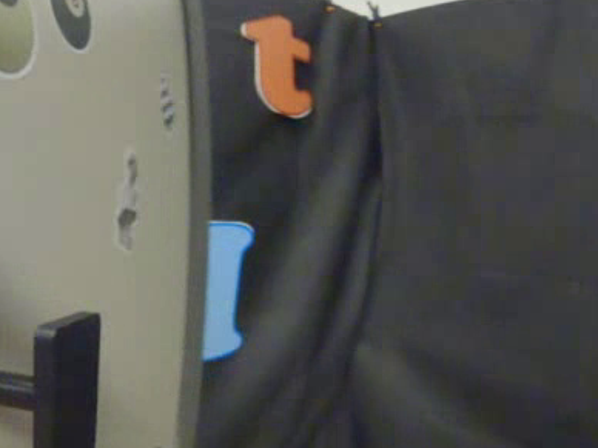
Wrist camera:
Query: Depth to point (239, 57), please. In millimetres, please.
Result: ~1035mm
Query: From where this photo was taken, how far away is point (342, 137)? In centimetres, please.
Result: ~118.7cm
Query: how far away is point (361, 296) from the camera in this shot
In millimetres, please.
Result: ~1187mm
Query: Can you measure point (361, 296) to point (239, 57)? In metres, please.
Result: ~0.657m
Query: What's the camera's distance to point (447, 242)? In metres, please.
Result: ~1.085m
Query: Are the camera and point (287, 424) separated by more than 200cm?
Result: nope
